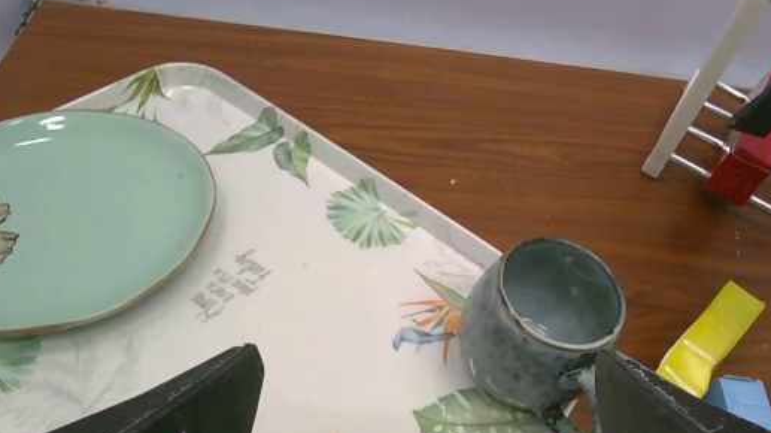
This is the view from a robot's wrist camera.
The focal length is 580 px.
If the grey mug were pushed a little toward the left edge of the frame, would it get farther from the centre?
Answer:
no
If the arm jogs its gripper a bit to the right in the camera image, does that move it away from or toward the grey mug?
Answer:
toward
